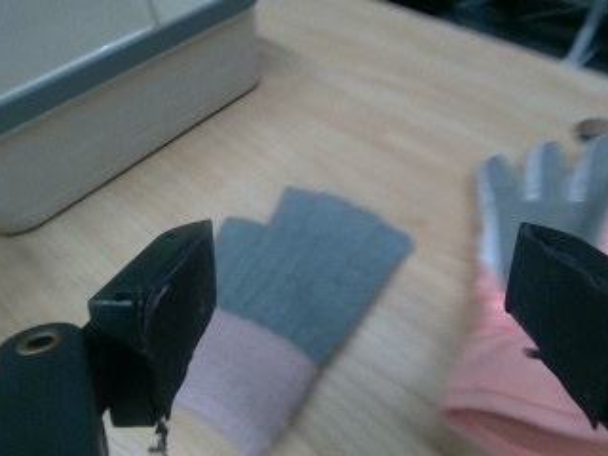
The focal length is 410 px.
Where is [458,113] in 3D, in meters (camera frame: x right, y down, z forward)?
(0.131, -0.097, 0.342)

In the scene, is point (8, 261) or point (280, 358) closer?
point (280, 358)

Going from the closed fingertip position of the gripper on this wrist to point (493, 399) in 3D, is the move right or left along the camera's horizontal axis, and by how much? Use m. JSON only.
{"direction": "right", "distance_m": 0.064}

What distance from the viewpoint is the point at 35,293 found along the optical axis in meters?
0.255

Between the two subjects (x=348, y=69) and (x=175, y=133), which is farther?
(x=348, y=69)

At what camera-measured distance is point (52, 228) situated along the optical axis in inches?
11.24

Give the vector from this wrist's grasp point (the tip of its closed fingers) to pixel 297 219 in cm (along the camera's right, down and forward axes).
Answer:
(-1.7, -1.2, 15.7)

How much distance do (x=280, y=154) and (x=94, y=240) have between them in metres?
0.143

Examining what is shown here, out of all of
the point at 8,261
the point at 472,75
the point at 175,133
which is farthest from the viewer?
the point at 472,75

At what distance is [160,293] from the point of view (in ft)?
0.230

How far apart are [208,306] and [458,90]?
0.343 meters

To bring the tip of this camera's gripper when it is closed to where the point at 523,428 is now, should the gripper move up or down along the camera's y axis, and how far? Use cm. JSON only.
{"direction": "down", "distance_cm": 7.8}

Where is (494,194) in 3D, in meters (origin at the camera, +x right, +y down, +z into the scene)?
(0.119, -0.021, 0.252)

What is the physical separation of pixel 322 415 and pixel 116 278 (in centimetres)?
16.1

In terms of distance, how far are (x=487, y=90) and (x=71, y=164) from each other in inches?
13.24

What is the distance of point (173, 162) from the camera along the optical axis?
321 millimetres

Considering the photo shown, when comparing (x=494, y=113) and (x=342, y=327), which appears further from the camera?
(x=494, y=113)

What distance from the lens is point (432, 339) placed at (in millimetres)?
223

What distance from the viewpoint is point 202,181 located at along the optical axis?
30.6 cm

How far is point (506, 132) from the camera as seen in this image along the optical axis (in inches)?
12.76

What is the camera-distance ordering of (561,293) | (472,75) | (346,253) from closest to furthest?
(561,293) → (346,253) → (472,75)

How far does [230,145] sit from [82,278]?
0.468ft

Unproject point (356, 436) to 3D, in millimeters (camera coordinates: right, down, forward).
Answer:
(25, 100, 196)

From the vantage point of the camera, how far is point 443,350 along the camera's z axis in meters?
0.219

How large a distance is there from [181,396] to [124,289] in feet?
0.550

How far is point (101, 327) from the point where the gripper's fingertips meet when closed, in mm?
65

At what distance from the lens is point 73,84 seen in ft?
0.802
